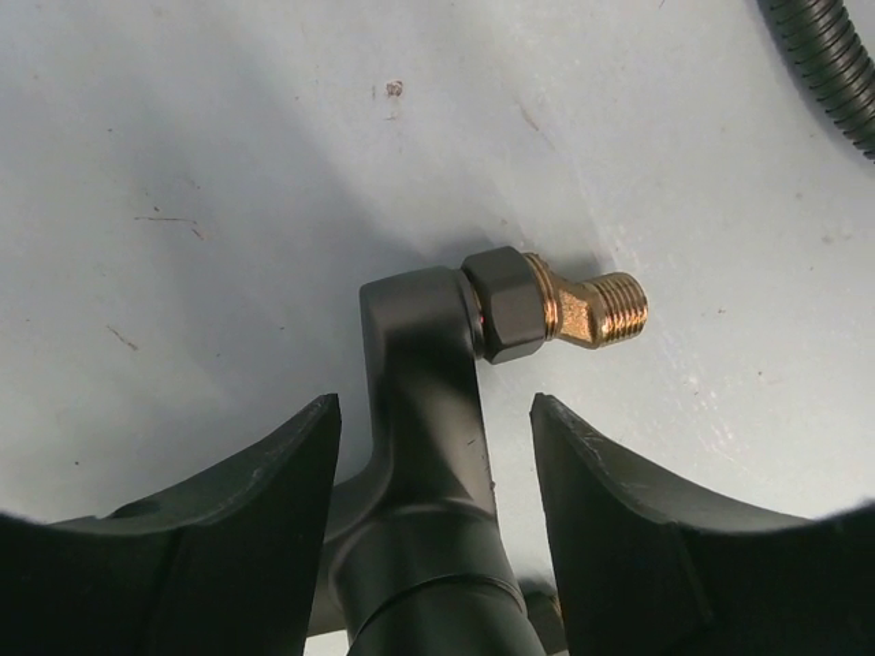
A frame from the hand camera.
(1) Before I do anything, I need to know how wide the hex nut @ <502, 279> is. Give it in m. Tell me briefly.
Solution: The hex nut @ <502, 279> has a width of 0.016 metres.
(2) What would a ruler say the hex nut @ <502, 279> is, lengthwise (m)? Tell me briefly.
Solution: The estimated length of the hex nut @ <502, 279> is 0.029 metres.
(3) What's the depth to the ribbed hose (m)? Tell me briefly.
Solution: The ribbed hose sits 0.139 metres from the camera.
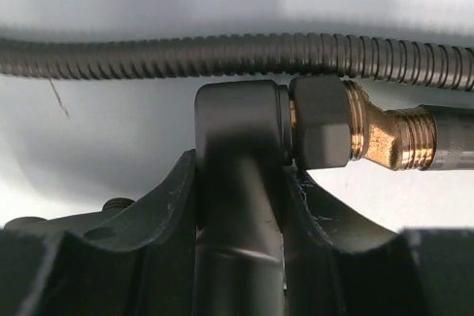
(4) Before I do anything, I need to know how wide the dark hex nut is. Give it in m. Tell me briefly.
Solution: The dark hex nut has a width of 0.014 metres.
(5) What would a ruler say the dark hex nut is, lengthwise (m)? Tell me briefly.
Solution: The estimated length of the dark hex nut is 0.026 metres.
(6) What's the depth to the hose @ <431, 65> (m)? Tell me briefly.
Solution: The hose @ <431, 65> sits 0.112 metres from the camera.
